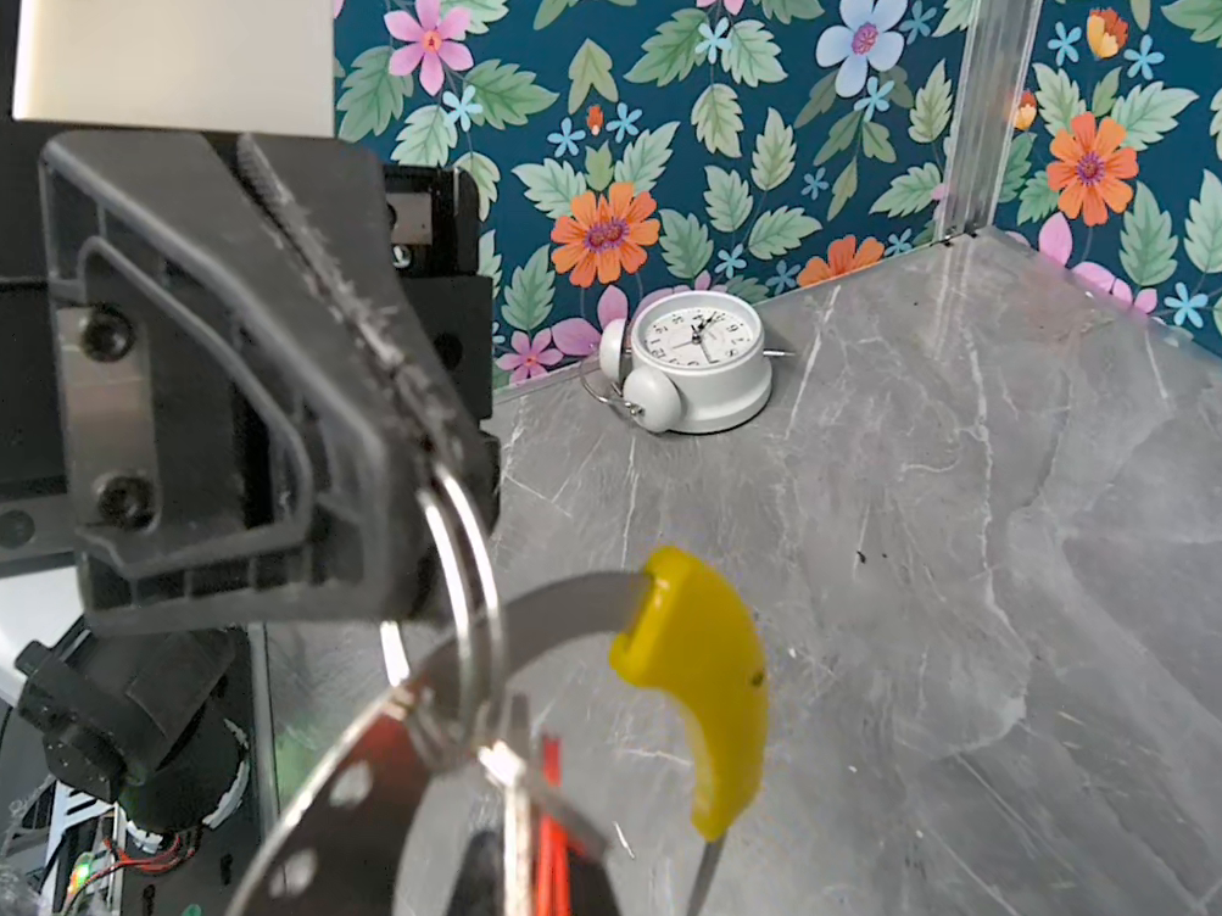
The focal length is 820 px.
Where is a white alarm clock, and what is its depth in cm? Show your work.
Pixel: (685, 362)
Edges: (670, 295), (698, 434)
Apparent span = sqrt((698 - 670)^2 + (434 - 295)^2) = 142 px
True span ≈ 11.6 cm
Distance from the camera = focal length * true span / apparent span = 820 * 11.6 / 142 = 67.0 cm
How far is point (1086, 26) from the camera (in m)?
0.68
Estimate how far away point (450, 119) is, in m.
0.65
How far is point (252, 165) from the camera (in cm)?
11.2
